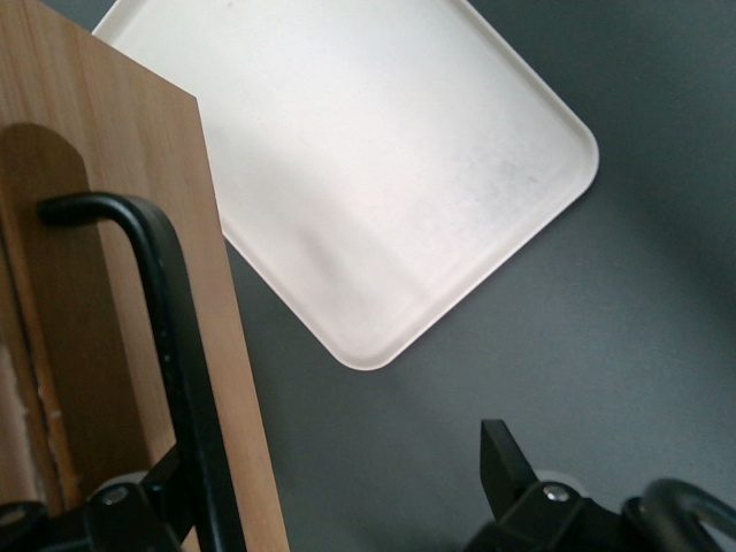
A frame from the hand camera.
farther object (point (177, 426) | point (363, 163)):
point (363, 163)
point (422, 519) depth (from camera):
0.40 metres
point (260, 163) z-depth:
0.38 metres
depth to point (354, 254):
0.38 metres
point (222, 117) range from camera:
0.38 metres
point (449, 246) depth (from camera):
0.37 metres
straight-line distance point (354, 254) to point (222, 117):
0.17 metres
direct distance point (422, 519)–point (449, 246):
0.25 metres
